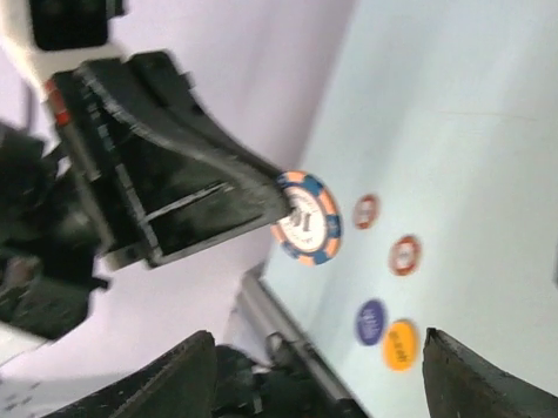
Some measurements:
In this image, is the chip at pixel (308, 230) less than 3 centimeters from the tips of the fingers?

nope

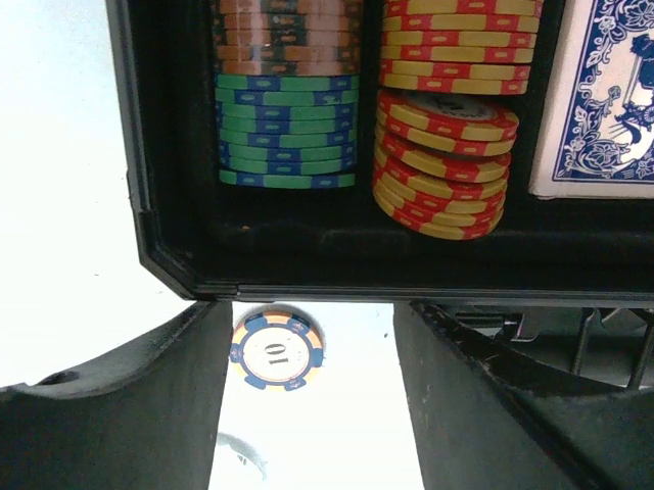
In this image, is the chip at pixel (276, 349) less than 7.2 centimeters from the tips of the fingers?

yep

